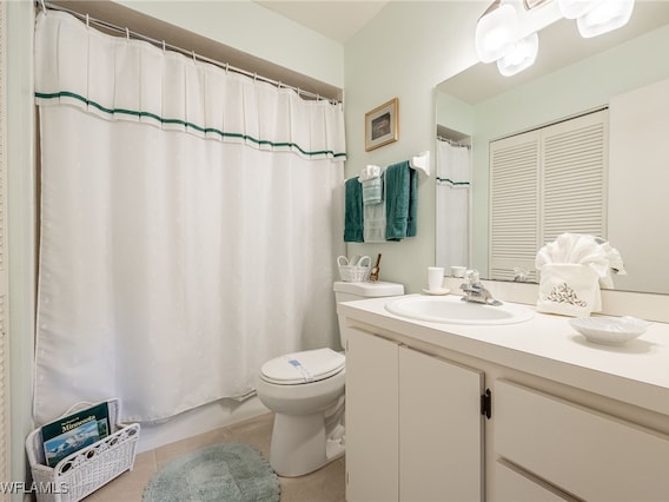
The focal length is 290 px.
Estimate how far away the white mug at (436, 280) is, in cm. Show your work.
Edge pixels: (435, 266), (435, 291)
True span ≈ 11.9 cm
Span in pixels = 291 − 266 = 25 px
Depth = focal length × true span / span in pixels = 290 × 11.9 / 25 = 138.0 cm
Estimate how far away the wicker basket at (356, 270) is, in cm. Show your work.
Edge pixels: (337, 266), (371, 266)
True span ≈ 21.3 cm
Span in pixels = 371 − 337 = 34 px
Depth = focal length × true span / span in pixels = 290 × 21.3 / 34 = 181.7 cm
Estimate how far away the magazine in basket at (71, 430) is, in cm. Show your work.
Edge pixels: (42, 449), (109, 419)
True span ≈ 30.7 cm
Span in pixels = √((109 − 42)² + (449 − 419)²) = 73 px
Depth = focal length × true span / span in pixels = 290 × 30.7 / 73 = 122.0 cm
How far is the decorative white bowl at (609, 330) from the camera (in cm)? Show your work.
Edge pixels: (569, 323), (648, 327)
True span ≈ 17.2 cm
Span in pixels = √((648 − 569)² + (327 − 323)²) = 79 px
Depth = focal length × true span / span in pixels = 290 × 17.2 / 79 = 63.1 cm
